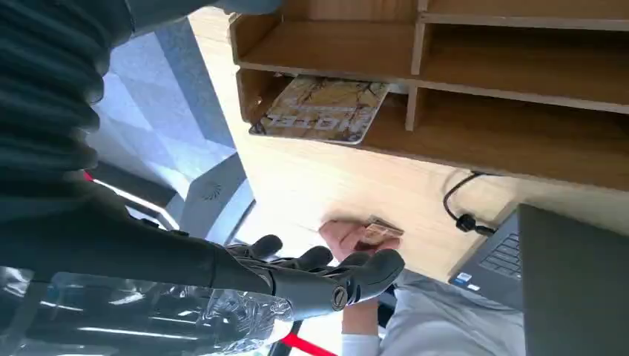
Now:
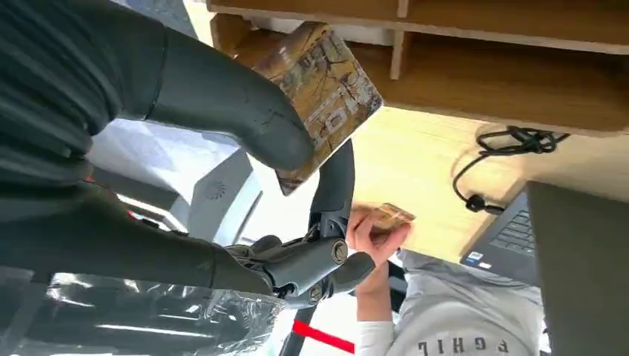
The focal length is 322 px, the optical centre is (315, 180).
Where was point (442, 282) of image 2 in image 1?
[431, 300]
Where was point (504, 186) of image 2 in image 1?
[495, 207]
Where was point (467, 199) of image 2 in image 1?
[458, 218]
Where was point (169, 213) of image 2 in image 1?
[164, 210]
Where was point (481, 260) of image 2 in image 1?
[470, 282]
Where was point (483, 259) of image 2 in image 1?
[471, 281]
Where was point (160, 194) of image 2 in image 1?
[157, 191]
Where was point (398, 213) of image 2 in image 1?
[386, 231]
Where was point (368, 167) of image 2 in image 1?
[358, 178]
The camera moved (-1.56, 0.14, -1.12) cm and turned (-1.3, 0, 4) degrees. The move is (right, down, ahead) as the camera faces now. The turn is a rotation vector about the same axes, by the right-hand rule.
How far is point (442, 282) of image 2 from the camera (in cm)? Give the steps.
In image 1: (431, 300)
Lens distortion: small
Without the rotation = (431, 300) rotated by (1.3, 0, -4) degrees = (438, 283)
Shift in x = 438 - 442 = -4 px, too small to triangulate
Depth by eye ~ 85.2 cm
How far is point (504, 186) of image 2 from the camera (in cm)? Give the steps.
In image 1: (495, 207)
Lens distortion: small
Without the rotation = (495, 207) rotated by (1.3, 0, -4) degrees = (496, 187)
Shift in x = 496 - 504 = -8 px, too small to triangulate
Depth by eye ~ 37.5 cm
